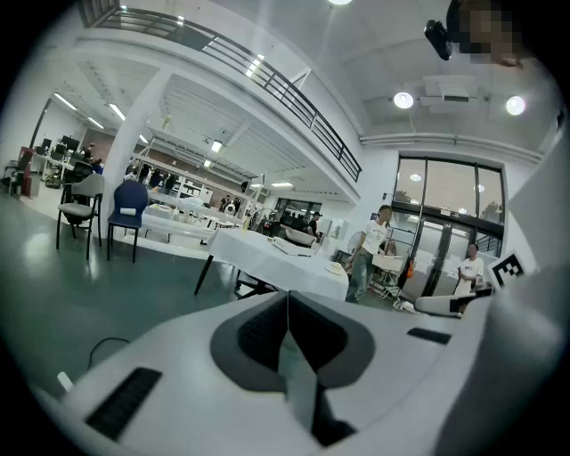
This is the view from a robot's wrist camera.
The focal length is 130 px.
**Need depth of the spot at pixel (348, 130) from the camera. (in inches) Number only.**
143.2

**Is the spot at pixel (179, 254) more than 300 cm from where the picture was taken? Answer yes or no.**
no

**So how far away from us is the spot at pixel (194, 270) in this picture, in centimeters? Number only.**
152.9

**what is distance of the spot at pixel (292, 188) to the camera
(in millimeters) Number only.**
4880

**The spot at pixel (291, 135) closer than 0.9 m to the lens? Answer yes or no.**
no

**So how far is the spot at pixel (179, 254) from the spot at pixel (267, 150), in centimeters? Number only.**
312.8

